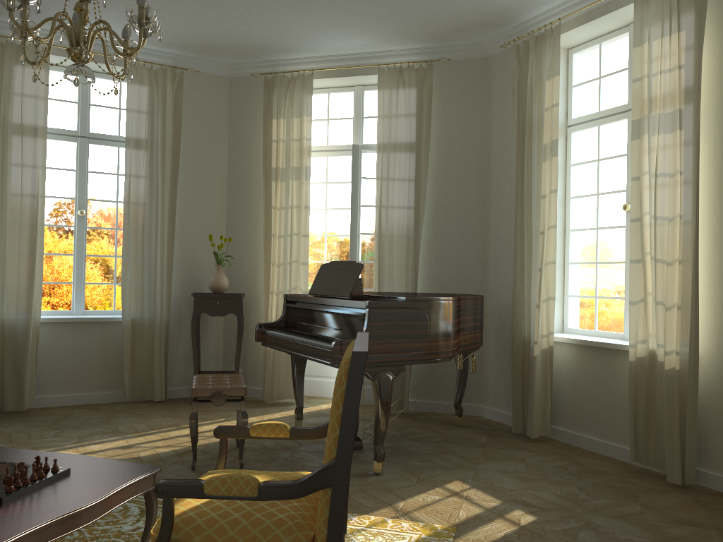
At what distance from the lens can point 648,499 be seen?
3.80 meters

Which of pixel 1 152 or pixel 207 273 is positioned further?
pixel 207 273

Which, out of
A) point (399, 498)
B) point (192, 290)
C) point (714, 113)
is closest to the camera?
point (399, 498)

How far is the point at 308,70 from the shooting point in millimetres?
6445

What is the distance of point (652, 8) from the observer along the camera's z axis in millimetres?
4316

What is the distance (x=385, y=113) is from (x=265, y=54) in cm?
144

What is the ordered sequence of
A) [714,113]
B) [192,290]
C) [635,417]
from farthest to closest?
1. [192,290]
2. [635,417]
3. [714,113]

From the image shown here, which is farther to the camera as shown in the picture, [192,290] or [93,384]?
[192,290]

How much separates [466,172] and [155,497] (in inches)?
175

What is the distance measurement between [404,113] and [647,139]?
8.09 feet

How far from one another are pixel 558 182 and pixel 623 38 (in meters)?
1.26

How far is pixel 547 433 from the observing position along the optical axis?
16.6 feet

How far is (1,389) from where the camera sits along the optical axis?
5749mm

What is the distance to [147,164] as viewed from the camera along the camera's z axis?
6.32m

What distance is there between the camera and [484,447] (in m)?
4.92

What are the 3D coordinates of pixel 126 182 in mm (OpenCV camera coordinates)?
(-2335, -879, 6209)

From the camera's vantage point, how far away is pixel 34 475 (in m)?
2.35

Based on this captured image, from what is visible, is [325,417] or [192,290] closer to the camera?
[325,417]

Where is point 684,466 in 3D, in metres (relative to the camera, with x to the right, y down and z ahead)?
(2.08, 1.26, 4.04)

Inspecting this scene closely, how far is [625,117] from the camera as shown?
5047 millimetres

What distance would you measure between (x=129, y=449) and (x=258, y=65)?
4.15m

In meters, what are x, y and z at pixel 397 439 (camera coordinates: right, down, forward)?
(0.29, 1.37, 5.10)

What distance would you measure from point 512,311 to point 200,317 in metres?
3.24
